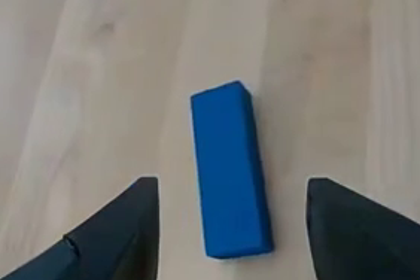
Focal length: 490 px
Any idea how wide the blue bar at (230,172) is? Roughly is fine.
About 3 cm, judging by the image.
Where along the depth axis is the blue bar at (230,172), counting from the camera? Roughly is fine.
20 cm or so.
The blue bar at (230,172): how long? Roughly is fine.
close to 7 cm
